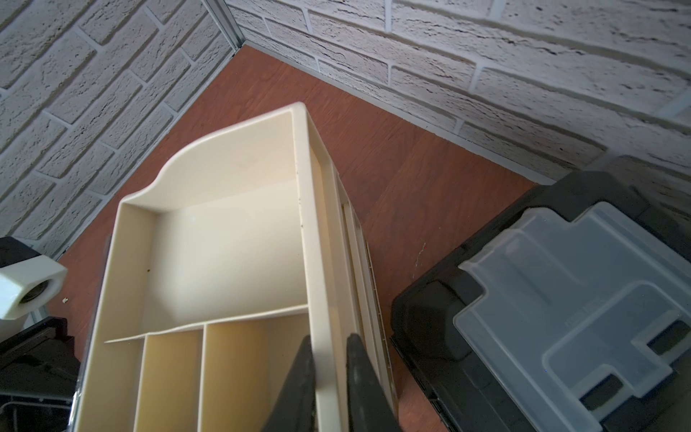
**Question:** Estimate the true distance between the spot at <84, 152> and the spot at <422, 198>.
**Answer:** 713 millimeters

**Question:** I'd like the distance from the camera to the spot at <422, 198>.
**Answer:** 380 millimeters

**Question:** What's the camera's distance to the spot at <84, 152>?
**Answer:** 532 millimeters

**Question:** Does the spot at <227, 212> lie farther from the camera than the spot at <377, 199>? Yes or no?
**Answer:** no

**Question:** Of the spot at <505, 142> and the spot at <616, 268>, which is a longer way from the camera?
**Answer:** the spot at <505, 142>

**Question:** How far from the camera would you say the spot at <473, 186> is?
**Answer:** 368 millimeters

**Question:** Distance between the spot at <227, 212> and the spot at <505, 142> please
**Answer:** 360 millimeters

